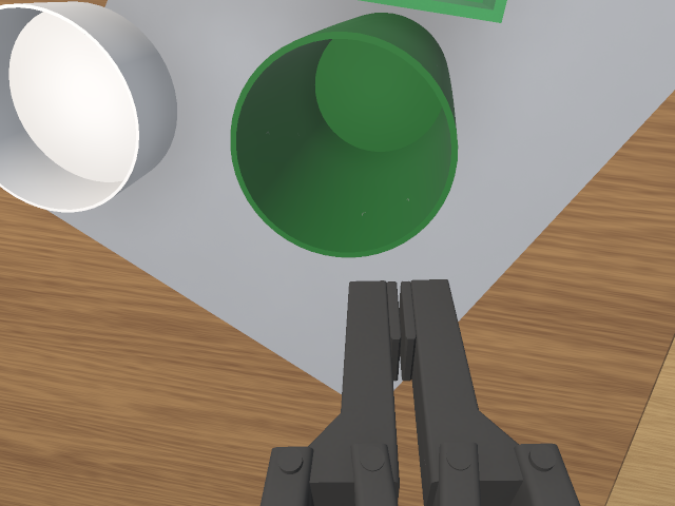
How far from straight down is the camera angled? 27°
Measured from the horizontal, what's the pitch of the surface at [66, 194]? 89°
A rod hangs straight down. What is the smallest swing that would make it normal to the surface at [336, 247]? 88°
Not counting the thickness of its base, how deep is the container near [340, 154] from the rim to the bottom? 5.0 inches
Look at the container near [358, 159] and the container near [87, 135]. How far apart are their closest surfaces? 3.0 inches
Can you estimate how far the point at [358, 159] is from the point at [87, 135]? 6.5 inches
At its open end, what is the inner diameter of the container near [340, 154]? 2.7 inches
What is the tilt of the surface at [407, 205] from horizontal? 90°
